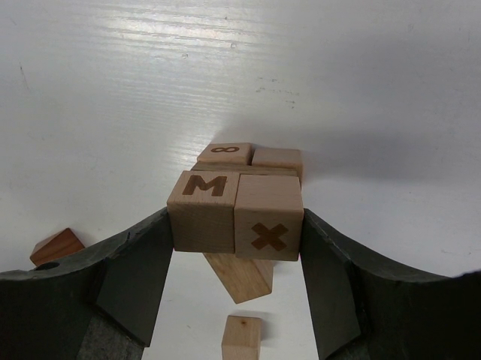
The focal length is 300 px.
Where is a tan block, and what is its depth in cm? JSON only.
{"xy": [267, 210], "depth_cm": 12.7}
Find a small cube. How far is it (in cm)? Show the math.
Location: (241, 340)
Edges: (223, 337), (260, 339)
Apparent span = sqrt((260 - 223)^2 + (339 - 337)^2) = 37 px
Physical span ≈ 3.1 cm
Distance from the camera = focal length * physical span / apparent span = 300 * 3.1 / 37 = 25.1 cm
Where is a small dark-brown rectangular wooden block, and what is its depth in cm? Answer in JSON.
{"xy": [64, 243], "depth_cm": 23.5}
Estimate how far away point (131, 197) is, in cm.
22.6
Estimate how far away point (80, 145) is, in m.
0.214
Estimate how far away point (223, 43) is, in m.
0.177
